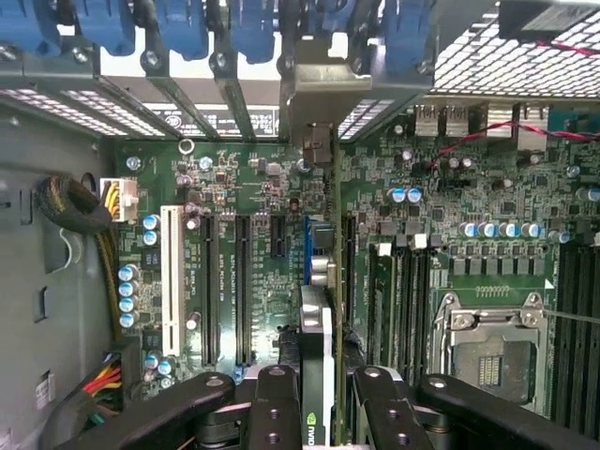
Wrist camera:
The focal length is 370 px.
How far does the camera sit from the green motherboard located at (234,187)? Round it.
0.22 m
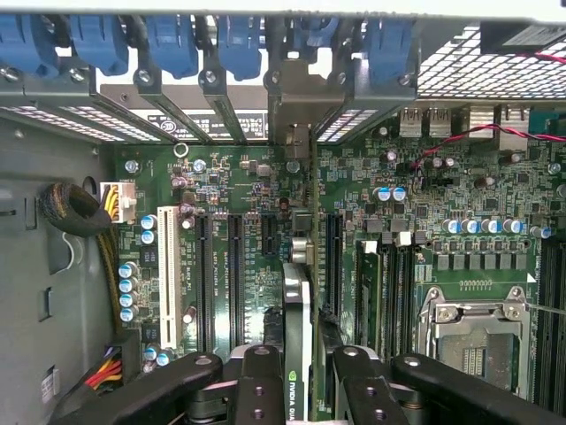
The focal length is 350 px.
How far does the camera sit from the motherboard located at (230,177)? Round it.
0.22 m
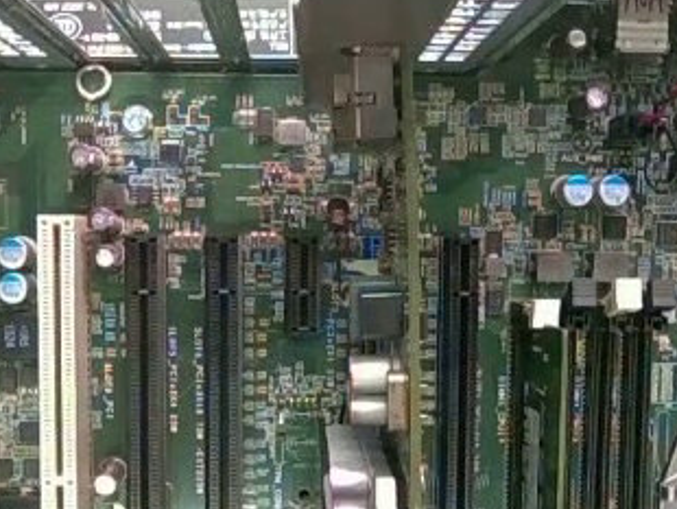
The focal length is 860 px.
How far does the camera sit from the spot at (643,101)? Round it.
0.23 m
